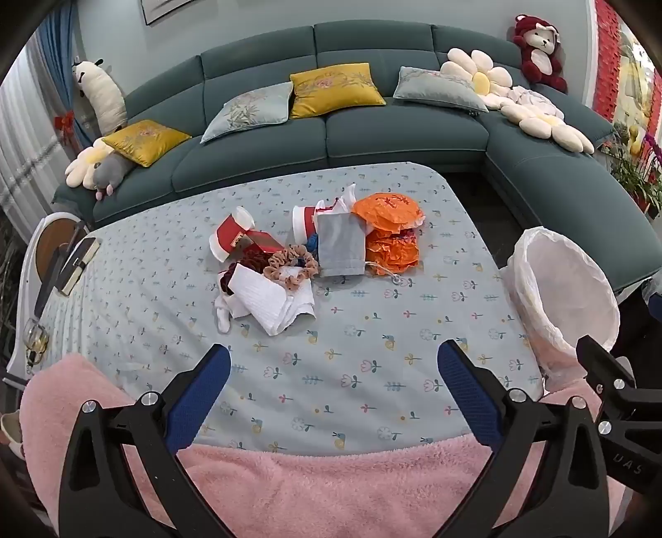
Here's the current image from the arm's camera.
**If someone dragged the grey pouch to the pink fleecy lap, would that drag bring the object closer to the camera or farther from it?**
closer

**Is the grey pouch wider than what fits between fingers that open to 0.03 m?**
yes

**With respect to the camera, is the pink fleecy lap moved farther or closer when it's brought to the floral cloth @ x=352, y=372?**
farther

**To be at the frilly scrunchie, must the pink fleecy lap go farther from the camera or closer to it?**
farther

